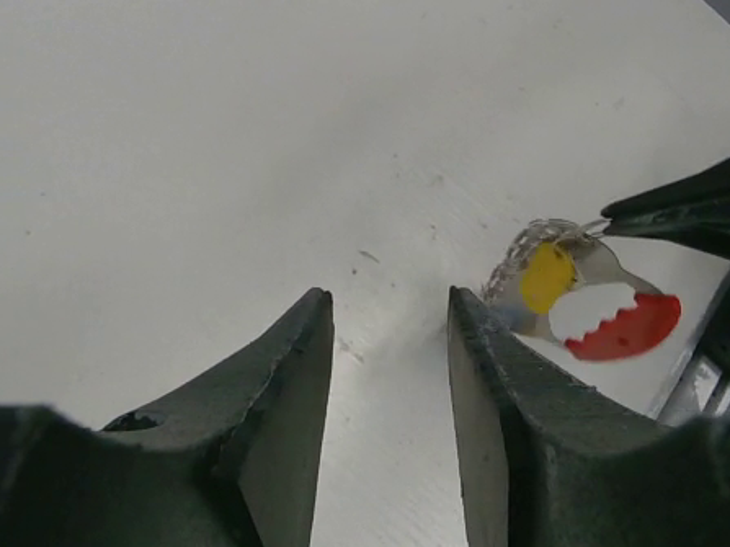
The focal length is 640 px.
(1) Someone sees this photo directly on a screen. Which half, right or left, should they look at to find the red grip @ <644, 325>?
Solution: Right.
(2) If the gripper moved left, as seen from its wrist camera, would that carry it toward the red grip @ <644, 325>?
Solution: No.
